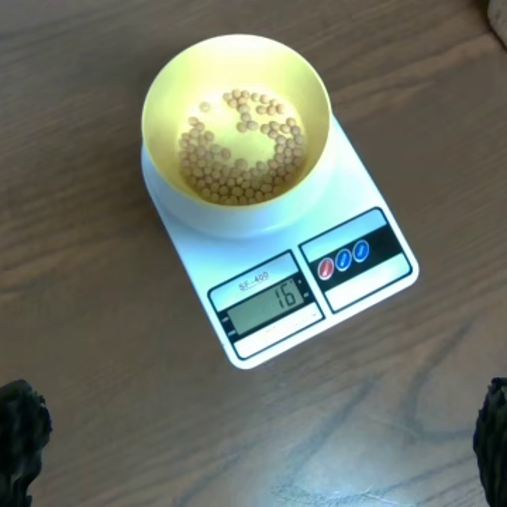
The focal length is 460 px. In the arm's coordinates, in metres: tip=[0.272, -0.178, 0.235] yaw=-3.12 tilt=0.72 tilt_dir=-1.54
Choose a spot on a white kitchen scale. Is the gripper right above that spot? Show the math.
White kitchen scale: pixel (288, 280)
Going straight down, the gripper lands at: (265, 388)
Gap right in the image ≈ 0.016 m
Gap up in the image ≈ 0.075 m
Image right, in the arm's axes = (cos(yaw), sin(yaw)) = (cos(-3.12), sin(-3.12)) = (-1.000, -0.022)
Image up, in the arm's axes = (-sin(yaw), cos(yaw)) = (0.022, -1.000)
Move = gap right * image right + gap up * image up = 0.016 * (-1.000, -0.022) + 0.075 * (0.022, -1.000) = (-0.014, -0.075) m
Goal = tip + move = (0.272, -0.178) + (-0.014, -0.075) = (0.258, -0.253) m
Length of the move = sqrt((-0.014)^2 + (-0.075)^2) = 0.076 m
Lined up (within 0.02 m)? 0.076 >= 0.02, so no
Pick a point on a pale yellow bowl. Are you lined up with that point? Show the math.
Pale yellow bowl: pixel (244, 62)
Going straight down, the gripper lands at: (265, 388)
Gap right in the image ≈ -0.017 m
Gap up in the image ≈ 0.215 m
Image right, in the arm's axes = (cos(yaw), sin(yaw)) = (cos(-3.12), sin(-3.12)) = (-1.000, -0.022)
Image up, in the arm's axes = (-sin(yaw), cos(yaw)) = (0.022, -1.000)
Move = gap right * image right + gap up * image up = -0.017 * (-1.000, -0.022) + 0.215 * (0.022, -1.000) = (0.022, -0.215) m
Goal = tip + move = (0.272, -0.178) + (0.022, -0.215) = (0.294, -0.393) m
Length of the move = sqrt(0.022^2 + (-0.215)^2) = 0.216 m
Lined up (within 0.02 m)? 0.216 >= 0.02, so no
